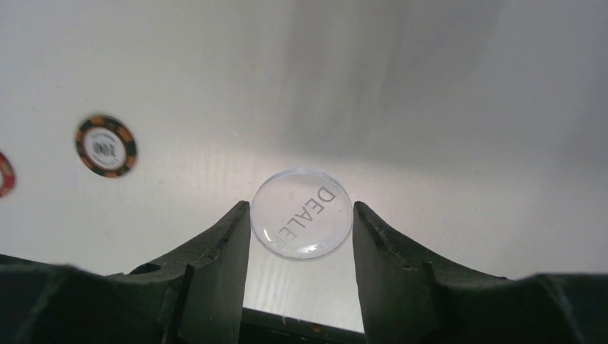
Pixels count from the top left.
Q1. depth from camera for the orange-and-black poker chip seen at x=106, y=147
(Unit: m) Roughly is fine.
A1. Somewhere near 0.20 m.

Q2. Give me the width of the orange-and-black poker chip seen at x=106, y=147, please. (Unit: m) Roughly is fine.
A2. The orange-and-black poker chip seen at x=106, y=147: about 0.04 m.

